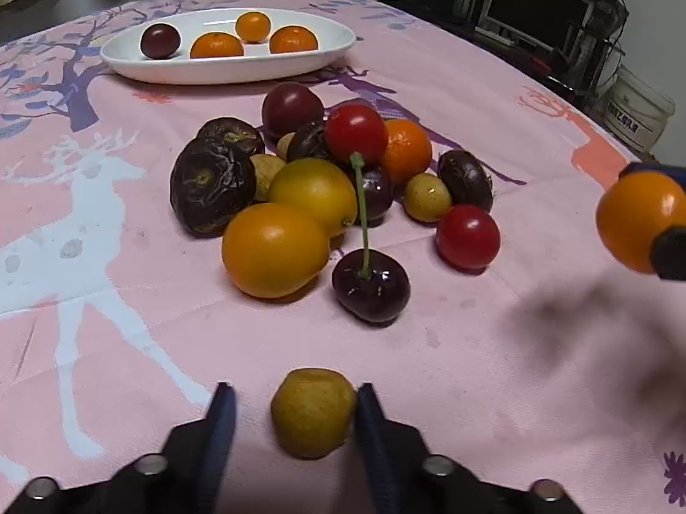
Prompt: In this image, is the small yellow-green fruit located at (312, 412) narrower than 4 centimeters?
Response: yes

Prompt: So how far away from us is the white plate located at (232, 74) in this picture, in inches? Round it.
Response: 10 inches

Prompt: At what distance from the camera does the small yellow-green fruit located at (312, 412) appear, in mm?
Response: 106 millimeters

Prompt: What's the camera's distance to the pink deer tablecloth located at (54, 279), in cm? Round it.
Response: 15 centimeters

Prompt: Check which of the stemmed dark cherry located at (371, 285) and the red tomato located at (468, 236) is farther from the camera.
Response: the red tomato

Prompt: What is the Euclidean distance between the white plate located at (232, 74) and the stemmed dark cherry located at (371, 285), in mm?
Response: 212 millimeters

